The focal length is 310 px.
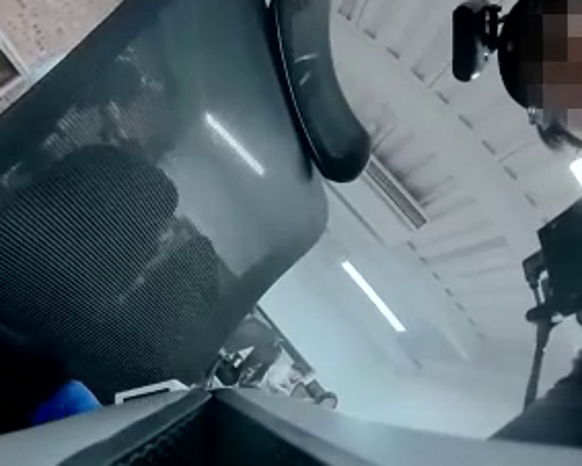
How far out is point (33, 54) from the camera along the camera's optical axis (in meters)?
1.876

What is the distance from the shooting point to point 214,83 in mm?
311

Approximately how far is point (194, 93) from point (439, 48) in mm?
2174

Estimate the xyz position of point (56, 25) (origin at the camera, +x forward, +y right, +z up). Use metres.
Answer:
(1.882, -1.928, 1.878)

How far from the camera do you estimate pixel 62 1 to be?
177.2 centimetres

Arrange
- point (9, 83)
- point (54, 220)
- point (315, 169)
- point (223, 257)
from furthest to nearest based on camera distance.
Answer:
1. point (9, 83)
2. point (315, 169)
3. point (223, 257)
4. point (54, 220)

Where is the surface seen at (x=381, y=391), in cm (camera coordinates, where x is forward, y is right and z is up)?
(388.7, 123.7, -201.8)

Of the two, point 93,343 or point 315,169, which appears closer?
point 93,343

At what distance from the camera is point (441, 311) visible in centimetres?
334.2

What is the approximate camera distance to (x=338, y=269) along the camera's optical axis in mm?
4035

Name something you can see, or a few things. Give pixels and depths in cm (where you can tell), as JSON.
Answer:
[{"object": "headrest", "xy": [321, 76], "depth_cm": 47.6}, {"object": "mesh backrest", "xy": [132, 200]}]

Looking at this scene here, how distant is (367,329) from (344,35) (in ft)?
11.012

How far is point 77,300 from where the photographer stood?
240 mm

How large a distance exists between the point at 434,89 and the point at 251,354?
2667mm

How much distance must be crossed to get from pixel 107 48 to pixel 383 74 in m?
2.358

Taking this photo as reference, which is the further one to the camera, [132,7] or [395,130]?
[395,130]

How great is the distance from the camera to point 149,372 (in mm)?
344

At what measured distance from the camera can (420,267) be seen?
11.247 ft
